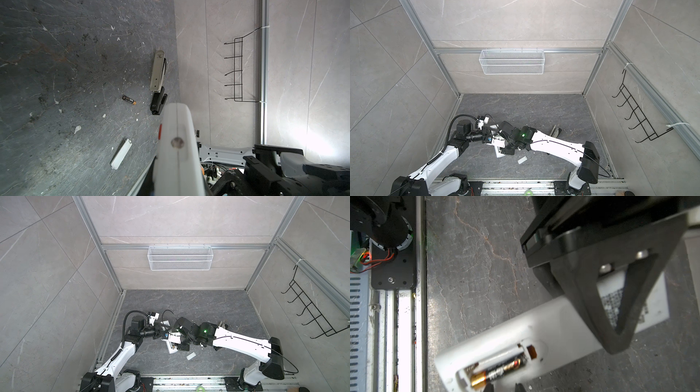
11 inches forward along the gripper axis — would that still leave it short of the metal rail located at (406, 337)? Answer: No.
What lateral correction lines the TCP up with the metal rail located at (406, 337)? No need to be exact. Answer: 7 inches to the left.
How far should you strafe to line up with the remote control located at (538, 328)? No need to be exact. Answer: 1 inch to the right.
